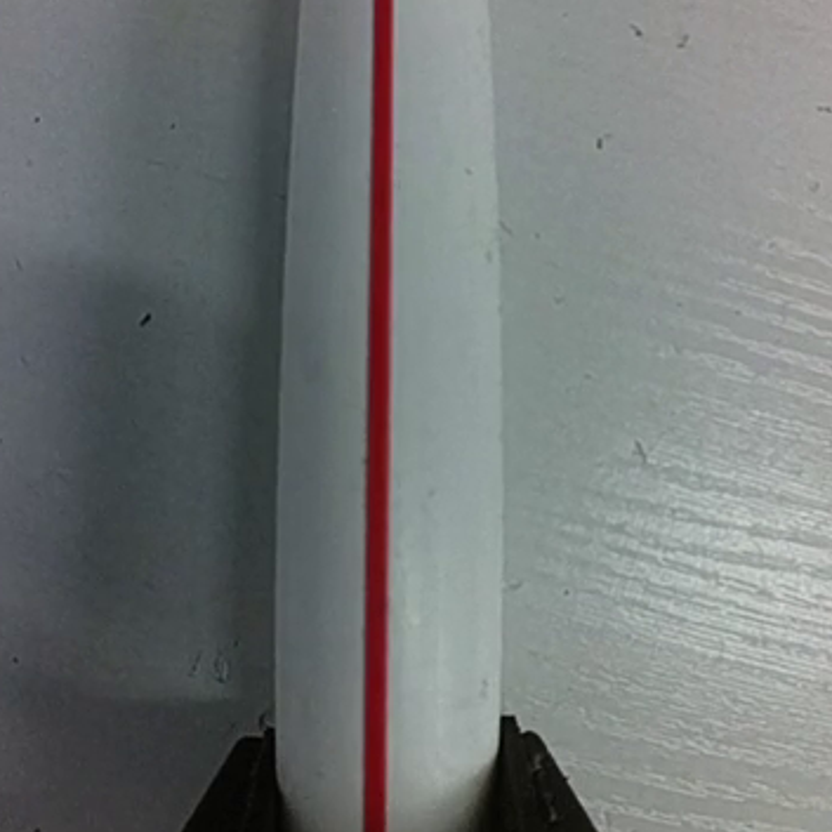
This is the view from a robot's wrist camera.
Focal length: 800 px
To face the white pipe at x=441, y=724 head-on, the hand should translate 0.2 in right and 0.4 in up.
Seen from the camera, the white pipe at x=441, y=724 lies at a depth of 3.5 in.
